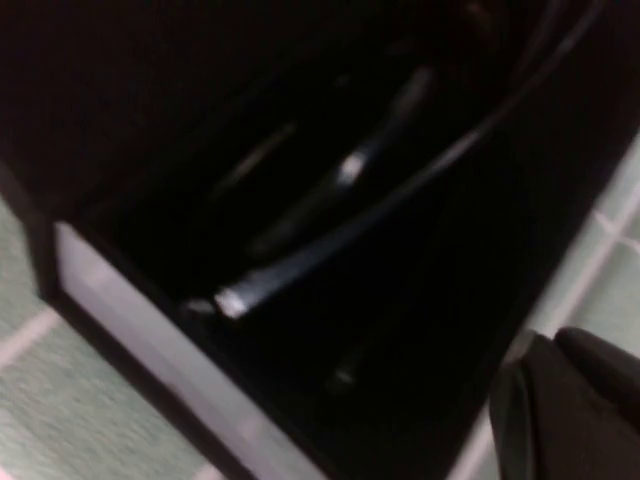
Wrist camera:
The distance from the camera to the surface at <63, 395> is 11 centimeters.
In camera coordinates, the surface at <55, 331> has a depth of 11 centimeters.
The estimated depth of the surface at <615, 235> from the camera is 17 centimeters.
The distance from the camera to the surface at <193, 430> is 11 centimeters.
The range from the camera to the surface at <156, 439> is 11 centimeters.
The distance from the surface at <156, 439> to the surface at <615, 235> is 13 centimeters.
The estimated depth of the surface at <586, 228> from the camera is 16 centimeters.
